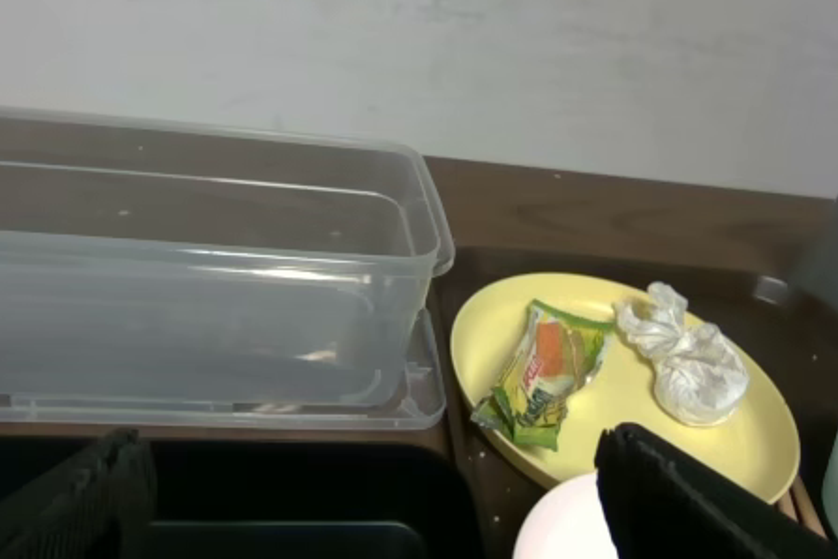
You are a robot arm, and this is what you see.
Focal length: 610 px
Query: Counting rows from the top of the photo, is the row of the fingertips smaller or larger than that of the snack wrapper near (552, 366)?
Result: larger
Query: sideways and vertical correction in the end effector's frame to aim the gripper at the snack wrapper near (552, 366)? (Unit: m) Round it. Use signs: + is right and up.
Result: [0.10, -0.15]
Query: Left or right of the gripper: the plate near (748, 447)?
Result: right
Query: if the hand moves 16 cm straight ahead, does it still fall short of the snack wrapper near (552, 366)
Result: yes
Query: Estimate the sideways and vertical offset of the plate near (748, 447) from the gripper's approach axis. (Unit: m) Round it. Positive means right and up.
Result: [0.20, -0.16]
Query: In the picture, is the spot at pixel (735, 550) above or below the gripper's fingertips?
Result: below
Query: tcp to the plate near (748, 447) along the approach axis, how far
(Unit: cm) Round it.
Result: 17
